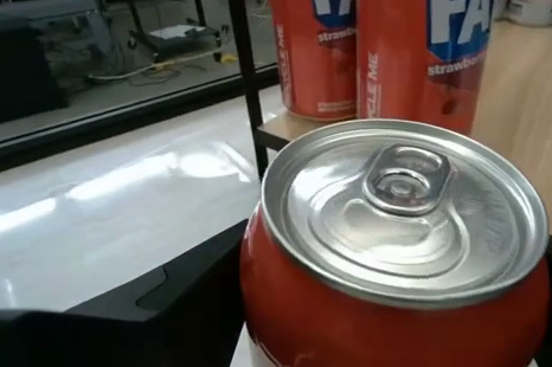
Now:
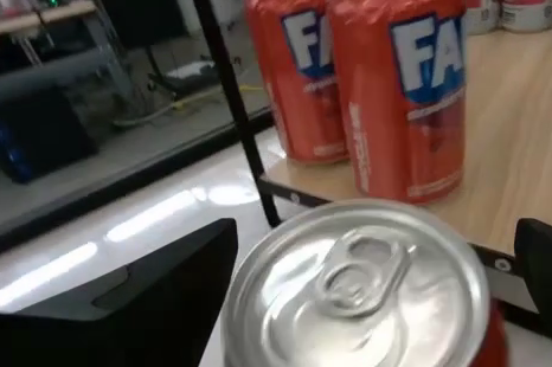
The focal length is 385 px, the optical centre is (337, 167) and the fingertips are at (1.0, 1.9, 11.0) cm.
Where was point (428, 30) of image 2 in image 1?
out of view
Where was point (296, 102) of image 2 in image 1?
[307, 51]
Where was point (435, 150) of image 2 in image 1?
[447, 113]
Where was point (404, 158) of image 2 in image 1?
[416, 115]
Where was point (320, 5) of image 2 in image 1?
out of view
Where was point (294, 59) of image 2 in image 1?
[313, 4]
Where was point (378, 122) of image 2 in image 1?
[397, 74]
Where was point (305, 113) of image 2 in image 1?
[314, 64]
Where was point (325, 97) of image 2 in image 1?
[337, 50]
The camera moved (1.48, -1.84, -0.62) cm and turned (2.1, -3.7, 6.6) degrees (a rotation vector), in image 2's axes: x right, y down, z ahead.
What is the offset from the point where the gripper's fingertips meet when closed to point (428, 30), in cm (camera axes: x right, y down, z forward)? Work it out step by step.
Match in image 1: out of view, so can't triangulate
Depth ≈ 15.6 cm
Right of the camera = (x - centre x) * depth / focal length = (428 - 337) * 15.6 / 385 = 3.7 cm
Down from the camera = (y - centre y) * depth / focal length = (30 - 167) * 15.6 / 385 = -5.6 cm
Offset = (right, down, depth) - fingertips = (3.7, -5.6, 15.6) - (1.0, 1.9, 11.0) = (2.7, -7.5, 4.6) cm
If I closed now, would that point be between the fingertips? no
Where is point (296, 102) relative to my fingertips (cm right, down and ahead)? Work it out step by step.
Match in image 1: (307, 51)
Lens distortion: small
Corrected for the turn = (307, 51) rotated by (-2.1, 3.7, -6.6) degrees = (320, 69)
Disparity in y = 69 - 102 = -33 px
Pixels from centre = 69 - 167 = -98 px
Depth = (focal length * move down - pixels from centre * move ahead) / disparity = (385 * (-1.84) - (-98) * (-0.62)) / (-33) = (-708.4 - 60.76) / (-33) = -769.16 / (-33) = 23.3 cm
Right of the camera = (x - centre x) * depth / focal length = (296 - 337) * 23.3 / 385 = -2.5 cm
Down from the camera = (y - centre y) * depth / focal length = (102 - 167) * 23.3 / 385 = -3.9 cm
Offset = (right, down, depth) - fingertips = (-2.5, -3.9, 23.3) - (1.0, 1.9, 11.0) = (-3.5, -5.8, 12.3) cm
If I closed now, would that point be between the fingertips? no
